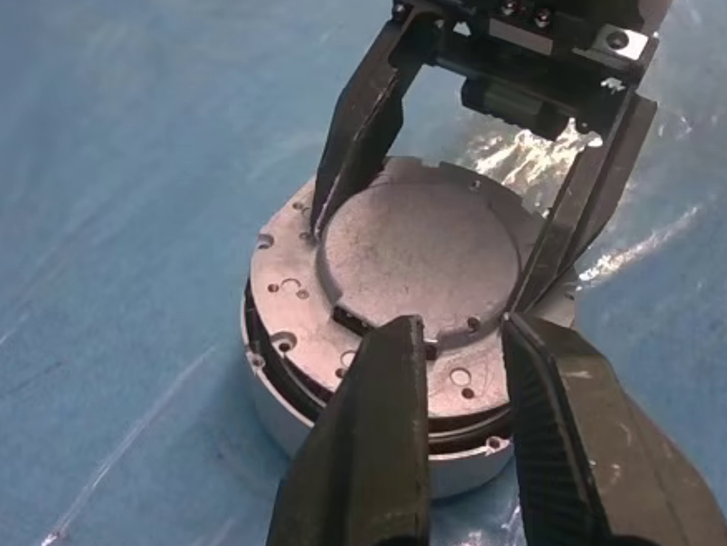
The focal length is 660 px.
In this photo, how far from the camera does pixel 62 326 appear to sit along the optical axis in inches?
8.37

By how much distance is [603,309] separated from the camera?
230mm

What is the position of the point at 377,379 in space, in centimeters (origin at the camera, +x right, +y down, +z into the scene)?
(0.2, 1.3, 7.9)

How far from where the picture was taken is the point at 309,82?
317 mm

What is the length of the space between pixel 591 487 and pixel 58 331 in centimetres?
19.0

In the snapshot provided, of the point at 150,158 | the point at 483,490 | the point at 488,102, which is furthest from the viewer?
the point at 150,158

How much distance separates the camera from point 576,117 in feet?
0.627

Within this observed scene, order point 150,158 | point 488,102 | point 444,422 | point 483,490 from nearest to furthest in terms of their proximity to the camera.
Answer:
point 444,422 → point 483,490 → point 488,102 → point 150,158

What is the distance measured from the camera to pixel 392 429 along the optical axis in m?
0.071

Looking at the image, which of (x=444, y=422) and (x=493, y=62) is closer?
(x=444, y=422)

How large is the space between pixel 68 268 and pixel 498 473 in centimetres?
15.8

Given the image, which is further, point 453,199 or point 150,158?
point 150,158

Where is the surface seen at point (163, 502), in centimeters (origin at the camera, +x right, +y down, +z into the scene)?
(-5.3, 6.1, 17.5)

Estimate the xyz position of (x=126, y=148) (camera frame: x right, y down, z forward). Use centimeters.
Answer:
(-9.8, -5.2, 27.6)

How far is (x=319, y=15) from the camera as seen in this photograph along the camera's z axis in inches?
14.27

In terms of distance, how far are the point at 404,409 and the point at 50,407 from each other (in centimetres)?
15.4

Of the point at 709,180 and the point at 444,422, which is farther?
the point at 709,180

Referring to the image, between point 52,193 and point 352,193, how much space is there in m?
0.132

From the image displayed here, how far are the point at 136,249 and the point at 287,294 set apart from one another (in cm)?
8.9

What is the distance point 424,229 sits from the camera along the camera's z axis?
0.589ft

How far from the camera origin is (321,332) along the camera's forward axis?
168mm

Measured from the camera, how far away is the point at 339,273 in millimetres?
172

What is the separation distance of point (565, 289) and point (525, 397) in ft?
0.292
